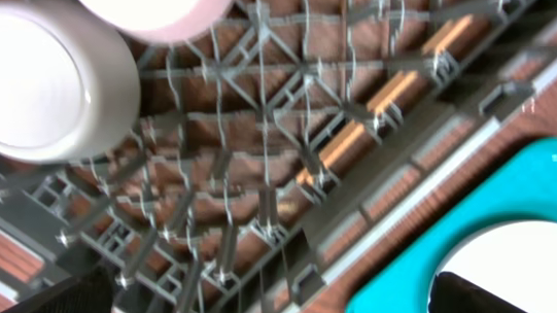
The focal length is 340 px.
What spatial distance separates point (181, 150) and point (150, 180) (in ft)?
0.152

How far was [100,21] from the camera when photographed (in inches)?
8.87

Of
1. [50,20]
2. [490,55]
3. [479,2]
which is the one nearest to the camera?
[50,20]

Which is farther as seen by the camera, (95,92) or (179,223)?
(179,223)

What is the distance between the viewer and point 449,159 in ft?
0.734

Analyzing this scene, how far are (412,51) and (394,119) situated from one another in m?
0.059

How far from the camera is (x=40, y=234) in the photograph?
28.0 cm

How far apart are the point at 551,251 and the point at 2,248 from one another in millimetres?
567

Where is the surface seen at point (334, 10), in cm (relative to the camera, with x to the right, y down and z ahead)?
(4.6, -12.1, 28.1)

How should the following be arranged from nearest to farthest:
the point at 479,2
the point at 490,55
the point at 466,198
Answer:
the point at 479,2, the point at 490,55, the point at 466,198

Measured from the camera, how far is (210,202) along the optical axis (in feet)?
1.068

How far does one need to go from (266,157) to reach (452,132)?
15.5 cm

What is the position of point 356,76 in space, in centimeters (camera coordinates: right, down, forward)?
(6.8, -7.0, 29.6)

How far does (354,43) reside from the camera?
287mm

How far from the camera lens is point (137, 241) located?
328 mm

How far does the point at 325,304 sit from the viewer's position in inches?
14.54

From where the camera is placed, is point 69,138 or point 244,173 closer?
point 69,138

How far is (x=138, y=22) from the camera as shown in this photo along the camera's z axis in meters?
0.193

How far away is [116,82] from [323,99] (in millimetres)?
166

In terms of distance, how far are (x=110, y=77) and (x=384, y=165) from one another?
216mm

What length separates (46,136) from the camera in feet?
0.686

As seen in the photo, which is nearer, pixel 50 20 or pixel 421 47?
pixel 50 20

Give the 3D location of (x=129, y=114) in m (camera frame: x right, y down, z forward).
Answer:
(-0.110, -0.031, 0.245)
